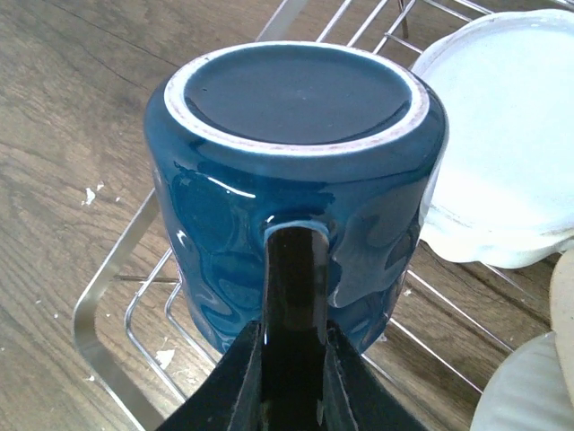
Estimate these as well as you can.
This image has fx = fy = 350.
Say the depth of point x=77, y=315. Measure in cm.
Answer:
It's roughly 17.9 centimetres from the lens.
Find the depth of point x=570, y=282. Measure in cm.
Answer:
I'd say 14.1 centimetres.
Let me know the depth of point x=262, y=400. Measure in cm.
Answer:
7.3 centimetres, roughly.
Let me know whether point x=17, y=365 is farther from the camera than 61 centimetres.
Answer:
no
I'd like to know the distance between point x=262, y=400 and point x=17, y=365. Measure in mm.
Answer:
That's roughly 376 millimetres.
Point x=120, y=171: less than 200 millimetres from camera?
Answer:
no
